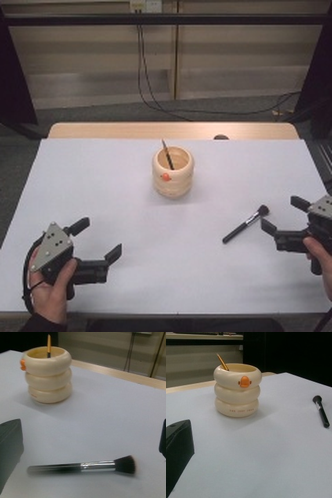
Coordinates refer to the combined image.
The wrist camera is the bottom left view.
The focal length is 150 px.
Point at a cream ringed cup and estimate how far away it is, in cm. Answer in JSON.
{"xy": [48, 373], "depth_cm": 28.3}
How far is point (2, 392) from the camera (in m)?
0.37
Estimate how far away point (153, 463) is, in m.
0.22
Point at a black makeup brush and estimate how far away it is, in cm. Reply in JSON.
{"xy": [82, 466], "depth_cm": 20.4}
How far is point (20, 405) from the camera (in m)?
0.33
